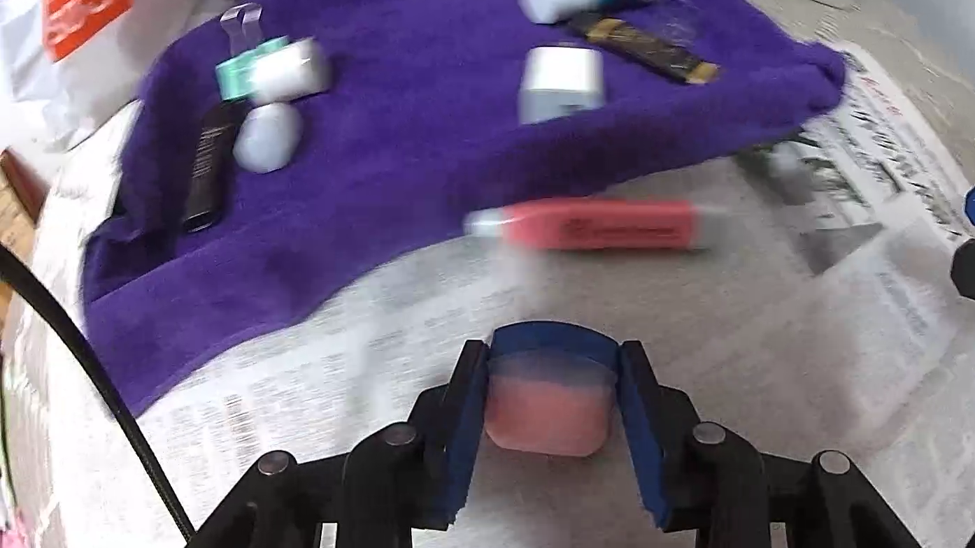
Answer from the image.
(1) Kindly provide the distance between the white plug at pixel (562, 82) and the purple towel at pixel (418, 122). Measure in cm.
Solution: ~6.6 cm
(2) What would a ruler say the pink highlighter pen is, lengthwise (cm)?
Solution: ~8.7 cm
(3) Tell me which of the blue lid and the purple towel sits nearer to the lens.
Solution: the blue lid
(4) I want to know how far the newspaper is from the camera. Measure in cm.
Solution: ~14.0 cm
